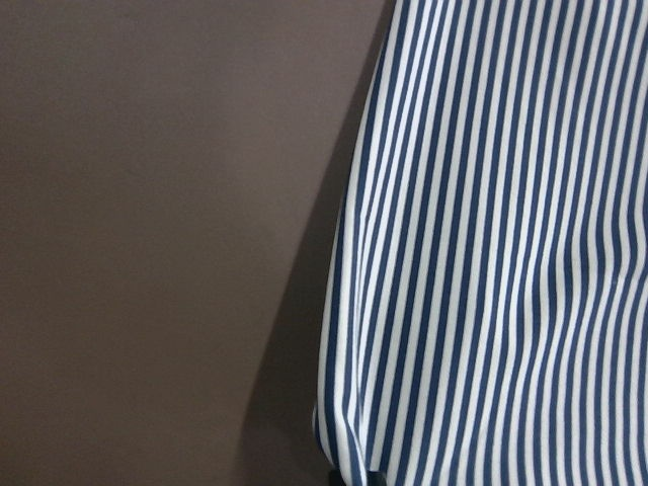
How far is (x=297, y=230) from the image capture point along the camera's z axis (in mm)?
195

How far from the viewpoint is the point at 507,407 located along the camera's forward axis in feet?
0.664

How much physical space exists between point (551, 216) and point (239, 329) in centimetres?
14.5

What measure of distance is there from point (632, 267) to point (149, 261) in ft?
0.687

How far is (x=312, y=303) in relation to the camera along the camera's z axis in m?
0.194

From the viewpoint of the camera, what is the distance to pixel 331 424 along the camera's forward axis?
0.538ft

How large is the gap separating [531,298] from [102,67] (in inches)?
8.16

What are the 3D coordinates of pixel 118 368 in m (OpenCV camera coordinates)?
(-0.083, 0.050, 0.191)

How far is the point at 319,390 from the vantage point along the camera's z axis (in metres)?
0.171

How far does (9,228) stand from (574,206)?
0.243m

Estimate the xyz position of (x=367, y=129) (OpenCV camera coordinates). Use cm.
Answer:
(1.8, -4.9, 19.6)

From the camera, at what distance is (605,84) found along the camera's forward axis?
0.693 feet

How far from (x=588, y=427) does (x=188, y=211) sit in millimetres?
199

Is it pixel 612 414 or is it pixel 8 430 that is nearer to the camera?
pixel 8 430

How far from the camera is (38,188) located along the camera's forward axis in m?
0.194

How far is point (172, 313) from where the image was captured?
0.632 ft

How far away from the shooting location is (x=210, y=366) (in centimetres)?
19.2

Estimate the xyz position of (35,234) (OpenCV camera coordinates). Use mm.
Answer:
(-118, -5, 193)

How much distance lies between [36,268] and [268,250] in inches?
3.74
